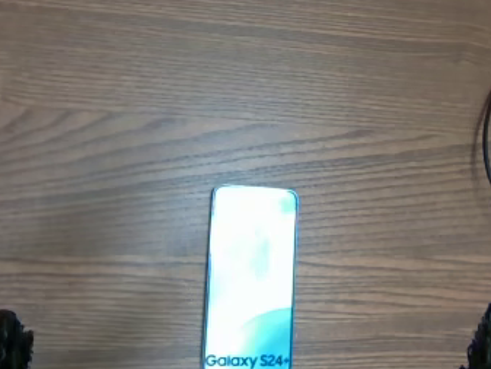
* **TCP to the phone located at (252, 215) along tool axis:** 0.28 metres
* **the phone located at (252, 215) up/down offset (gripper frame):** down by 0.14 metres
